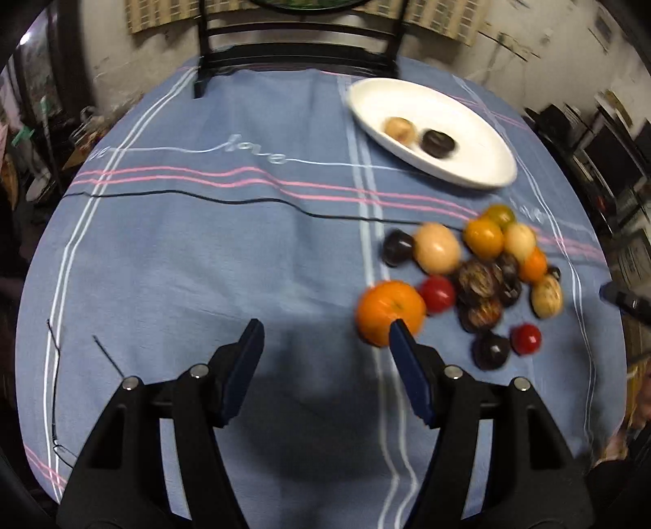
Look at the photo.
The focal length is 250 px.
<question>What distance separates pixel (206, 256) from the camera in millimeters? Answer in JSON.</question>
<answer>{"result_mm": 179}</answer>
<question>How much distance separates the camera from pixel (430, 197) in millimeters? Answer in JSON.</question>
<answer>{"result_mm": 245}</answer>
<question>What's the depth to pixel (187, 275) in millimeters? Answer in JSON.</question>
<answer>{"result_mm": 170}</answer>
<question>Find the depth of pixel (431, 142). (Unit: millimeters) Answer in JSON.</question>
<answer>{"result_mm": 259}</answer>
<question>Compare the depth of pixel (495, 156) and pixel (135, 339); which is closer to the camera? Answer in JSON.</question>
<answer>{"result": "pixel (135, 339)"}</answer>
